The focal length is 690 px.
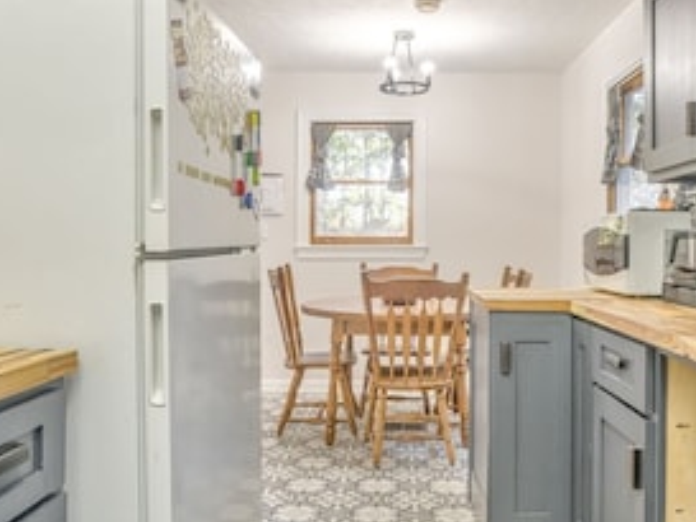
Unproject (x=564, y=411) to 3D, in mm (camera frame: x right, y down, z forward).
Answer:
(740, 504, 2317)

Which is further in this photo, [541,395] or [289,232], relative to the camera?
[289,232]

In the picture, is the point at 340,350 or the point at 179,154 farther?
the point at 340,350

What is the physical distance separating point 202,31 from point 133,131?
0.34 metres

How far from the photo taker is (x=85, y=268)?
1315 millimetres

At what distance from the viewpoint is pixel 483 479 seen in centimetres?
252

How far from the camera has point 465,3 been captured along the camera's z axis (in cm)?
355

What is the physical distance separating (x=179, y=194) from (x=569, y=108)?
405 cm

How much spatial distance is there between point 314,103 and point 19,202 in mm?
3873

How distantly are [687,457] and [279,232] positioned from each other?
3.77m

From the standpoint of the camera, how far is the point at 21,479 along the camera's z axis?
1177mm

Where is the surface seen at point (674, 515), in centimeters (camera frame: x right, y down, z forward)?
(78, 60, 163)

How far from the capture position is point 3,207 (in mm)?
1335

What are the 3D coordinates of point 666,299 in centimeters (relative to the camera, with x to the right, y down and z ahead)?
(110, 13, 231)

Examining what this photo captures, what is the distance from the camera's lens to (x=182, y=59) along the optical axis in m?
1.36

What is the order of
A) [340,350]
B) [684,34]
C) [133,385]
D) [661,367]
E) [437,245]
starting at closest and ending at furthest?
[133,385] → [661,367] → [684,34] → [340,350] → [437,245]

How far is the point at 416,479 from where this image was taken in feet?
10.6

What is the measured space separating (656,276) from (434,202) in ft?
8.98

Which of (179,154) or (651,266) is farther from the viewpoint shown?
(651,266)

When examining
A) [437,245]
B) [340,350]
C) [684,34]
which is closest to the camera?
[684,34]

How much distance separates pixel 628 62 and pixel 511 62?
1.21m

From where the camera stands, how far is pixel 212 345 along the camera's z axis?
62.3 inches

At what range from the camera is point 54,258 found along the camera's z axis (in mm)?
1324
